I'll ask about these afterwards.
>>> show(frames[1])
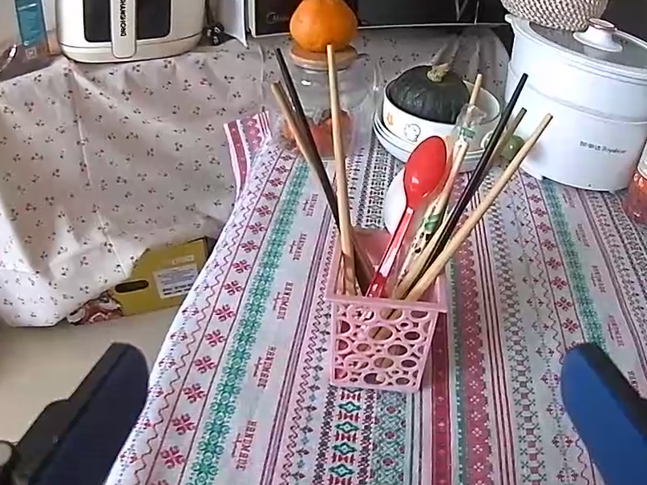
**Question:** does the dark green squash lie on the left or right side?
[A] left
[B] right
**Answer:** B

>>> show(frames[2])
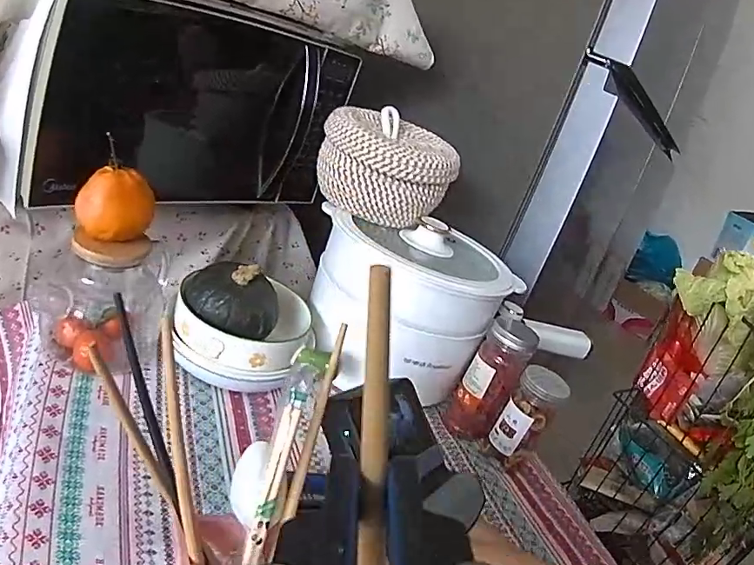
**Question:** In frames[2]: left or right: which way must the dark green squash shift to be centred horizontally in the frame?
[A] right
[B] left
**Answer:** A

